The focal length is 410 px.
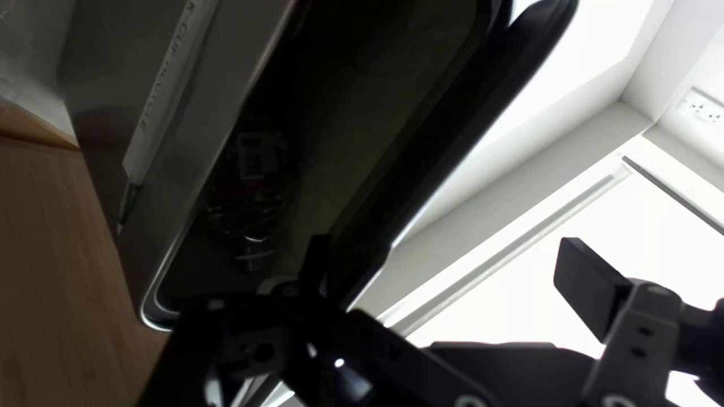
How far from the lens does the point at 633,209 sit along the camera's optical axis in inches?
42.05

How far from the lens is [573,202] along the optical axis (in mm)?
1063

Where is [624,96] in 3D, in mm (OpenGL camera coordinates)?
(663, 278, -1060)

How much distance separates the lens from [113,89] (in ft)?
0.765

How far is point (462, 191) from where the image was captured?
0.932 meters

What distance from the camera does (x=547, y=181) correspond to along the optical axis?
3.205 feet

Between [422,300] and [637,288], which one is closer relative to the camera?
[637,288]

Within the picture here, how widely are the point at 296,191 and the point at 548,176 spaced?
84.9 centimetres

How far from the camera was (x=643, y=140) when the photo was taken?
1.046 metres

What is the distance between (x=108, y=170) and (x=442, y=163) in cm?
19.7

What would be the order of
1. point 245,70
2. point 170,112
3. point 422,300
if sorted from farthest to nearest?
point 422,300, point 170,112, point 245,70

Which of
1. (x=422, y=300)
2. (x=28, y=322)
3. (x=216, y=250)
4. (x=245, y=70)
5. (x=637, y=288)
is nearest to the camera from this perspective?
(x=637, y=288)

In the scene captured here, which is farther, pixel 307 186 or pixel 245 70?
pixel 307 186

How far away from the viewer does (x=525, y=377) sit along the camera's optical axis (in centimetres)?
8.6

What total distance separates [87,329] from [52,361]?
0.98 inches

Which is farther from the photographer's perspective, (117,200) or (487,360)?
(117,200)

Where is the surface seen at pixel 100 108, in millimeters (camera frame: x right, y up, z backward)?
(-156, 57, -246)

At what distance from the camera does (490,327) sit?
965 mm

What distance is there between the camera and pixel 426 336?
38.05 inches

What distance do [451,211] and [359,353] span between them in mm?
906

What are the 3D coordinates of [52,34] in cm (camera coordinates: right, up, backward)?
(-20.8, 11.3, -27.6)

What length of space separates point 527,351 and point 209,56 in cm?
15.7
